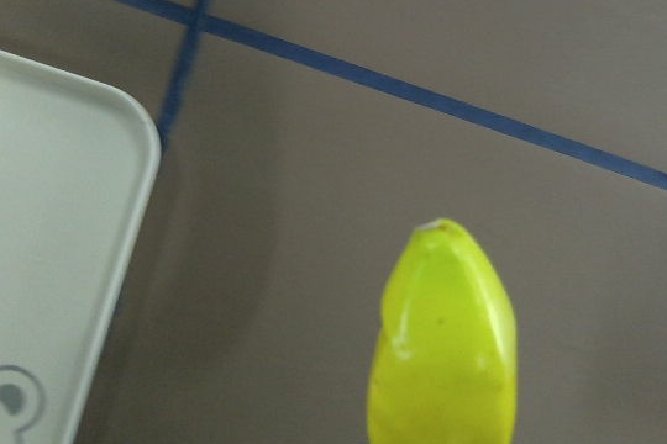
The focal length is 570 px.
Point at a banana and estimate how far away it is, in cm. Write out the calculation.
Location: (442, 374)
Opposite edges: (378, 342), (515, 342)
Span in pixels = 515 − 378 = 137 px
Real span ≈ 3.8 cm
Distance = focal length × real span / span in pixels = 570 × 3.8 / 137 = 15.8 cm
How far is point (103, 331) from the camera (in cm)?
30.2
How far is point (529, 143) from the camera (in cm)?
34.3
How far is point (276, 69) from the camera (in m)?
0.324
